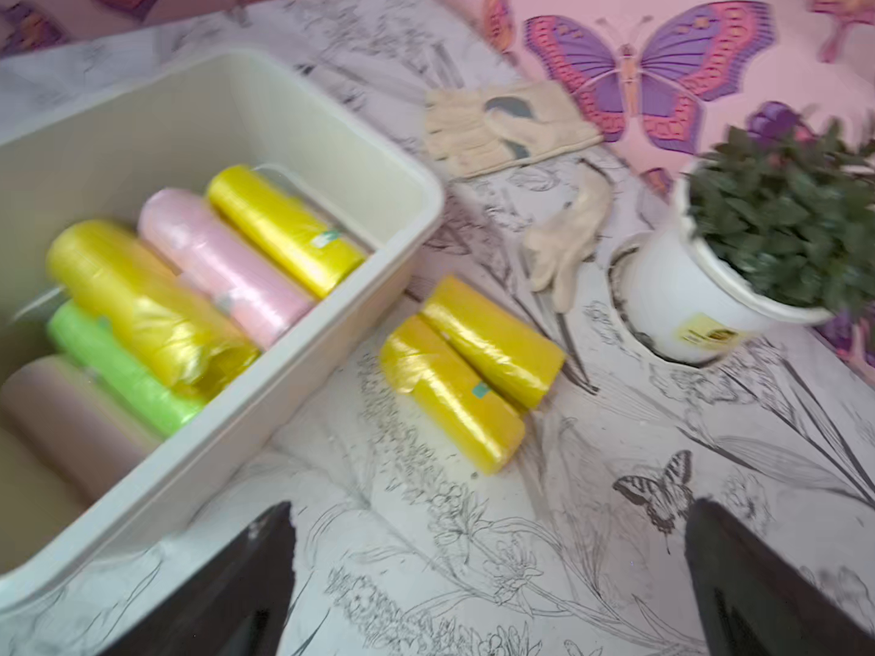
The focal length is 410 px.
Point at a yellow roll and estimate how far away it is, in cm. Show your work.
Location: (424, 367)
Opposite edges: (389, 336), (513, 454)
Span in pixels = √((513 − 389)² + (454 − 336)²) = 171 px
True span ≈ 13.1 cm
Depth = focal length × true span / span in pixels = 410 × 13.1 / 171 = 31.4 cm
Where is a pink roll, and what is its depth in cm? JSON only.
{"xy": [224, 267], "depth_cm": 29.0}
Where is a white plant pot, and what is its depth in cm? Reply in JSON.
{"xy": [696, 308], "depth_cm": 36.8}
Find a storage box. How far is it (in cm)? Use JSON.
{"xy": [9, 532], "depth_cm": 18.7}
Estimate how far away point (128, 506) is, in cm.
17.0
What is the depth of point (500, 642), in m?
0.30
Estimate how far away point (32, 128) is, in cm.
23.7
